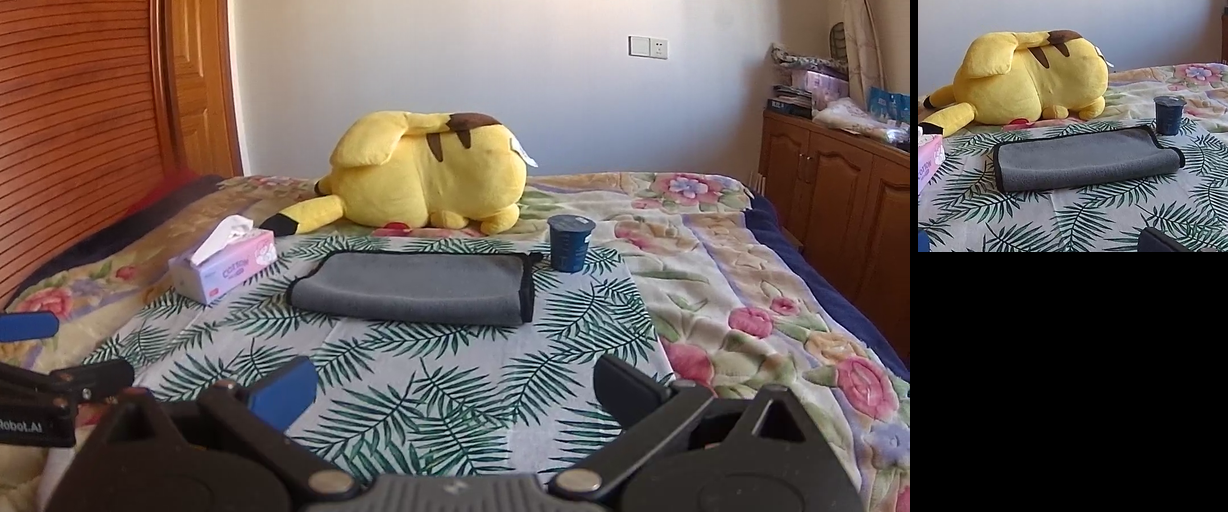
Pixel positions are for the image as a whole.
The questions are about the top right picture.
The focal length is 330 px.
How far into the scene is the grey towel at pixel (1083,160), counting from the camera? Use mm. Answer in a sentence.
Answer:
The distance between the lens and the grey towel at pixel (1083,160) is 514 mm.
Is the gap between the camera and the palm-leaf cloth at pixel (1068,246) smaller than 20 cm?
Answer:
no
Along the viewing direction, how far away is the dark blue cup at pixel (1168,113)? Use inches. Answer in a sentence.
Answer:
Looking through the camera, the dark blue cup at pixel (1168,113) is about 24.6 in away.
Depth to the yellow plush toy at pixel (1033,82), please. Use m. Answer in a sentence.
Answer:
The distance between the lens and the yellow plush toy at pixel (1033,82) is 0.764 m.
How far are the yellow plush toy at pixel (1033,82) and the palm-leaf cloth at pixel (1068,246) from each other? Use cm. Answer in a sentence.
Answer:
Taking depth into account, the yellow plush toy at pixel (1033,82) and the palm-leaf cloth at pixel (1068,246) are 48.8 cm apart.
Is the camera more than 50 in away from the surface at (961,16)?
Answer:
yes
